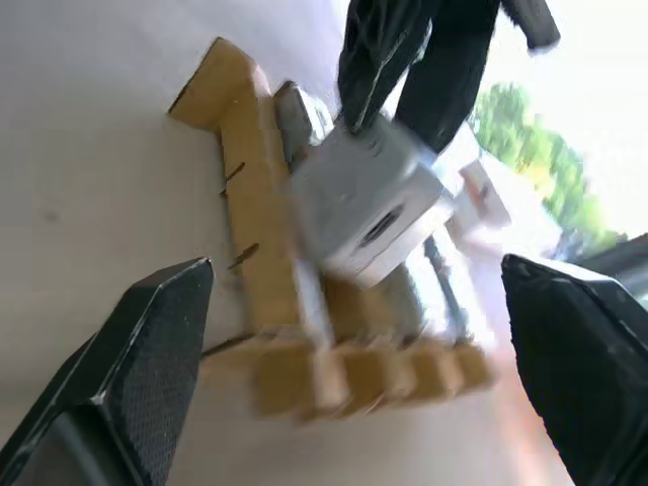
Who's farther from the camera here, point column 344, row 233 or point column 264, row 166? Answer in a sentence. Between point column 344, row 233 and point column 264, row 166, the object deeper in the scene is point column 264, row 166.
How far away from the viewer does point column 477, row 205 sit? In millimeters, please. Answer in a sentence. Point column 477, row 205 is at a depth of 428 millimeters.
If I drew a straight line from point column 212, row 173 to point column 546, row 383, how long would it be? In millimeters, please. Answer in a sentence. Taking depth into account, point column 212, row 173 and point column 546, row 383 are 177 millimeters apart.
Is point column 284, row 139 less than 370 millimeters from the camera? Yes.
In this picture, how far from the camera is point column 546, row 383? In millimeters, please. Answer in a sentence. Seen from the camera, point column 546, row 383 lies at a depth of 78 millimeters.
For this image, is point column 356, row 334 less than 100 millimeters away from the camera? No.
